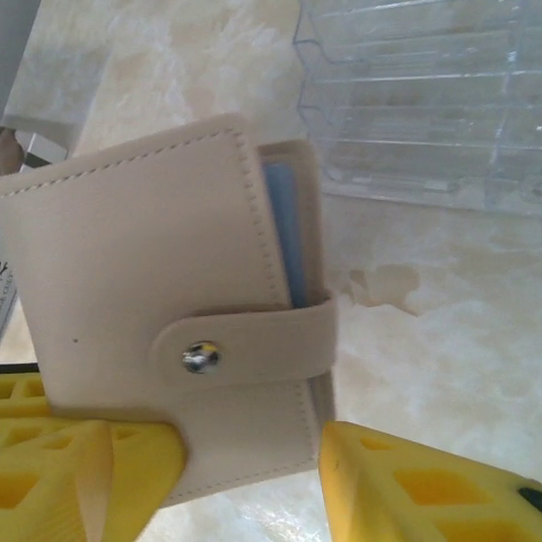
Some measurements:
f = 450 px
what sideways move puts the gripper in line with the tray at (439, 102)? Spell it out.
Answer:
Thirteen centimetres to the right
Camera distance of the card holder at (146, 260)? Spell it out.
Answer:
Ten centimetres
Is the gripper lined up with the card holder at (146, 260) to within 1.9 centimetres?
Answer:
No
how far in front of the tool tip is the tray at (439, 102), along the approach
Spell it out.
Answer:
Twenty-one centimetres
